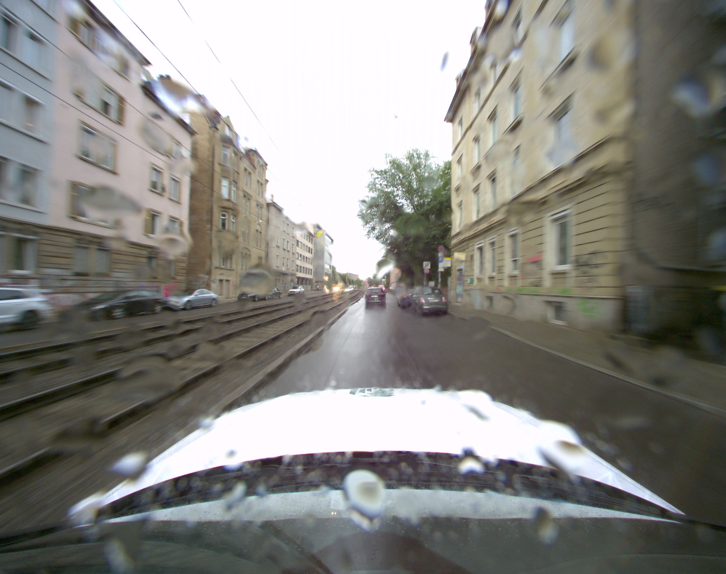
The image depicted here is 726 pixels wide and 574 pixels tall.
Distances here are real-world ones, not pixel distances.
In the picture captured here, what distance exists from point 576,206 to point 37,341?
1632 centimetres

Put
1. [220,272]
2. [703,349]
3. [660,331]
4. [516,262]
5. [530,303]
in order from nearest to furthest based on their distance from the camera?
[703,349], [660,331], [530,303], [516,262], [220,272]

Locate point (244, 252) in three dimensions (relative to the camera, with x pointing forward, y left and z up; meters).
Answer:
(34.78, 15.77, 4.14)

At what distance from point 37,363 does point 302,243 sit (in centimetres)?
6698

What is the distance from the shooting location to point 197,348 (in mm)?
6539

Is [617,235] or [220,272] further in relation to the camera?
[220,272]

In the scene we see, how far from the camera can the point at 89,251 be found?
15874 mm

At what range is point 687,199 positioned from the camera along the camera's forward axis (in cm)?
725

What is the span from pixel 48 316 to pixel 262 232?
101 ft

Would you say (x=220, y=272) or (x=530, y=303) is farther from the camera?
(x=220, y=272)

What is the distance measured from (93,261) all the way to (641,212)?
25.0 m

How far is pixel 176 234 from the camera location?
22.8 m

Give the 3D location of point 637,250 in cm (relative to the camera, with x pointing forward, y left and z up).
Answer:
(720, -713, 92)

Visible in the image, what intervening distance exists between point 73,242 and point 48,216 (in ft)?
5.22

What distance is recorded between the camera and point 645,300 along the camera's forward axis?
6.71 meters

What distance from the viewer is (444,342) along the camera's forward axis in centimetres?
736

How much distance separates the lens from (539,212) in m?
10.3

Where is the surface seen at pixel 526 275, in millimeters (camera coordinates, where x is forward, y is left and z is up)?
(11110, -6468, 421)

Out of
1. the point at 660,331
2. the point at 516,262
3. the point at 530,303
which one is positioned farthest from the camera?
the point at 516,262

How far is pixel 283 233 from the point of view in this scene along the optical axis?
1961 inches

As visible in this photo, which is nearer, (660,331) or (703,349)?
(703,349)

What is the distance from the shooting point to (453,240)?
21.0 meters

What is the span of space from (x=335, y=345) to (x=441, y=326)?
4741 millimetres
